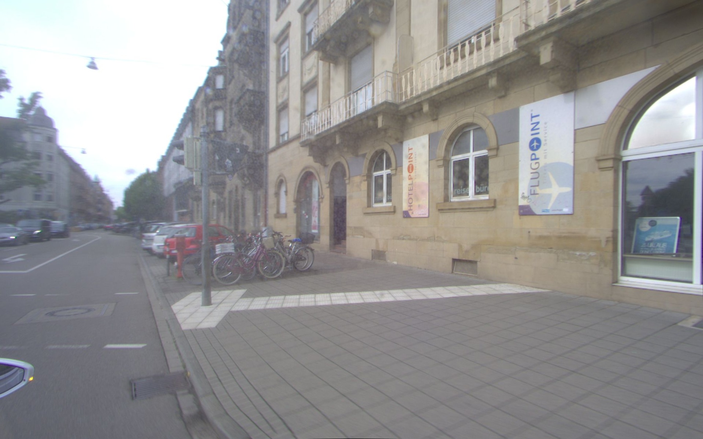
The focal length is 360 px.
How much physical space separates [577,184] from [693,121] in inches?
69.0

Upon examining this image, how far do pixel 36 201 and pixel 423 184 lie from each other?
270 ft

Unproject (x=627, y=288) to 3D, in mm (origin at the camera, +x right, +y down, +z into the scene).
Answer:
(4550, 984, 5946)

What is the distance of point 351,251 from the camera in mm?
13463

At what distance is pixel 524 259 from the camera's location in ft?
24.7

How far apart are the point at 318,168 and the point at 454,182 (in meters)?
7.72

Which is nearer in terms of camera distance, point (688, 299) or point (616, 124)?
point (688, 299)

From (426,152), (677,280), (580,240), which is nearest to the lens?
(677,280)

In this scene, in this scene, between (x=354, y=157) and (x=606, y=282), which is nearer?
(x=606, y=282)

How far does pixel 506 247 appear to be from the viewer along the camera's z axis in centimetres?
790

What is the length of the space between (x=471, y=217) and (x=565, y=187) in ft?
7.45

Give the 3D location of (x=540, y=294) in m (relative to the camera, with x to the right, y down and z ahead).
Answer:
(3.57, 1.24, 6.79)

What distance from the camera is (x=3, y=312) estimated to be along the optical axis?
6098 millimetres

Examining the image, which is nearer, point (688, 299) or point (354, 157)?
point (688, 299)

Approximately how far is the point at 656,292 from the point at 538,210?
231 centimetres

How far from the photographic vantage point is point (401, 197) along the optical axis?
10961mm

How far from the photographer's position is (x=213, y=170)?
6.91 meters

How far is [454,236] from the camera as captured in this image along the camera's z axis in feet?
30.1

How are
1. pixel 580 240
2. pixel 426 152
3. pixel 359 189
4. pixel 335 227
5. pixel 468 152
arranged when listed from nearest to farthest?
pixel 580 240 → pixel 468 152 → pixel 426 152 → pixel 359 189 → pixel 335 227

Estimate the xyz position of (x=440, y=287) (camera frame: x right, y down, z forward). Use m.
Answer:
(1.90, 1.26, 7.69)

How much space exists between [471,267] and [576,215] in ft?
9.11

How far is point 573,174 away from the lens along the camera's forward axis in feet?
21.9

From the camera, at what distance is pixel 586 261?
6483 mm
